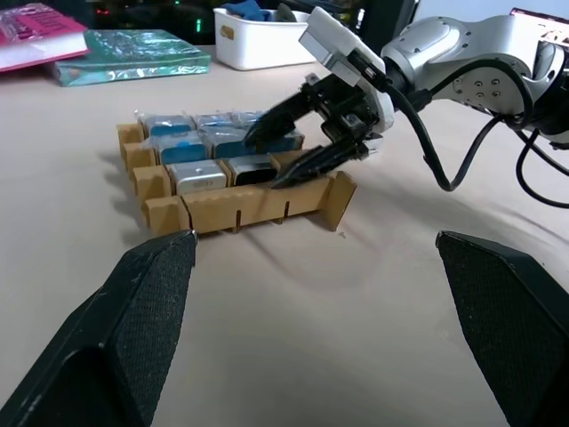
(1) Find the real distance, not the image one, between the point at (140, 85) and the point at (92, 44).
Solution: 0.106 meters
(2) Tell me the distance between the camera and the point at (39, 85).
Solution: 0.466 meters
(3) How long would a straight line from the point at (39, 85) to the point at (247, 142) be?
Solution: 0.356 meters
(4) What margin of depth does the point at (294, 151) have over the point at (464, 271)?
Solution: 0.247 meters
(5) what is distance of the point at (92, 44) to the camera
Solution: 0.534 meters
(6) which is nearer, the point at (247, 142) or the point at (140, 85)
Solution: the point at (247, 142)
(7) Find the distance between the point at (297, 181) and the camera.
Solution: 0.291 meters
